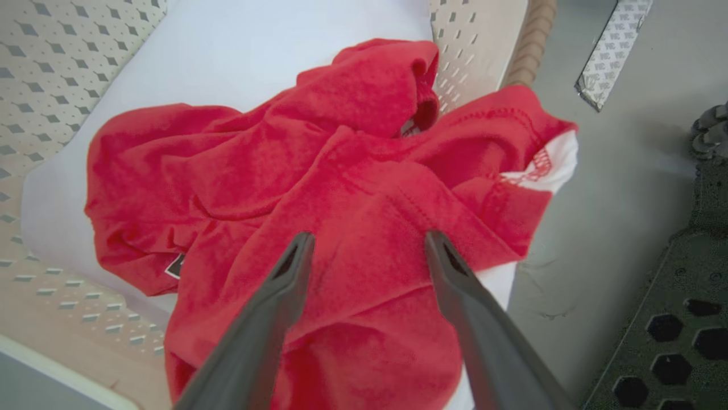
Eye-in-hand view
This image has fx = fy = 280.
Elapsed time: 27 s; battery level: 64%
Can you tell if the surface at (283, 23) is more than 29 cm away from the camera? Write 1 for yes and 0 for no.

0

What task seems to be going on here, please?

Handling laundry at a basket

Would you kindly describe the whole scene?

A crumpled piece of red fabric with a white patch at one end lies in and over the edge of a pale, perforated basket with a white bottom. Two dark gripper fingers reach in from the bottom of the photo. To the right are a grey surface, a patterned silvery strip and a dark part with hexagonal holes.

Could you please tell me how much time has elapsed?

The elapsed time is 27 seconds.

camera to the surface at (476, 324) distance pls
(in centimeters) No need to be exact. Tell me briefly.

I'd estimate 7 cm.

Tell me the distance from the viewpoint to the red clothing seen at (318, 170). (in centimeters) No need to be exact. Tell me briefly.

12 cm or so.

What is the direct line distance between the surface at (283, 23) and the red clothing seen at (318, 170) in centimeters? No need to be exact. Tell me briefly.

14 cm

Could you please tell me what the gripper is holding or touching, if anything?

Possibly touching the red fabric

